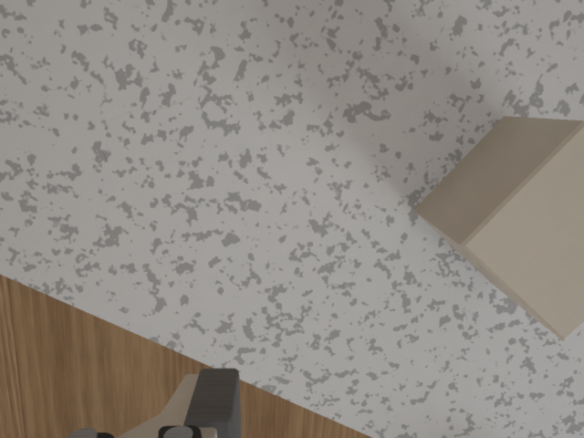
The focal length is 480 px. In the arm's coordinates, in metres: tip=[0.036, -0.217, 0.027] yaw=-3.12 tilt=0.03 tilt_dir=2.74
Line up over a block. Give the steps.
Block: pixel (521, 215)
Spot straight below the gripper: (343, 239)
Error right in the image ≈ 0.052 m
Error up in the image ≈ 0.024 m
Image right, in the arm's axes = (cos(yaw), sin(yaw)) = (cos(-3.12), sin(-3.12)) = (-1.000, -0.022)
Image up, in the arm's axes = (-sin(yaw), cos(yaw)) = (0.022, -1.000)
Move = error right × image right + error up × image up = 0.052 × (-1.000, -0.022) + 0.024 × (0.022, -1.000) = (-0.051, -0.025) m
New position = tip + move = (0.036, -0.217) + (-0.051, -0.025) = (-0.015, -0.242) m
Distance to move = √((-0.051)² + (-0.025)²) = 0.057 m
Lined up before moving (within 0.02 m)? 0.057 ≥ 0.02, so no
